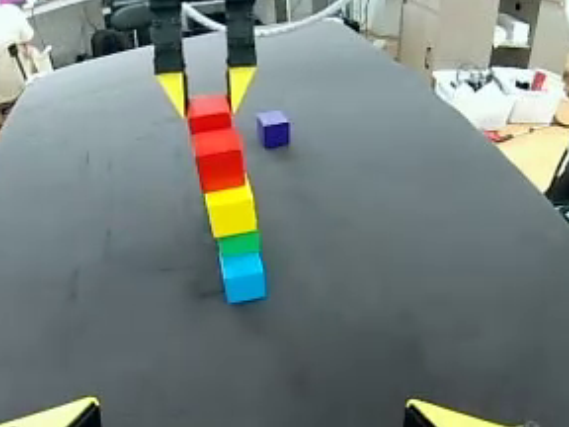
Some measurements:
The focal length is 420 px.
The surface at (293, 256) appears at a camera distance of 35 cm.
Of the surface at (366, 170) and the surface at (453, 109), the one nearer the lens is the surface at (366, 170).
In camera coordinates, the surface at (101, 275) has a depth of 34 cm.
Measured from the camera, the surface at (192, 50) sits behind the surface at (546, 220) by 37 cm.
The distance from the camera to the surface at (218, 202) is 27 cm.
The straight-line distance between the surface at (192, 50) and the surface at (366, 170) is 49 cm.
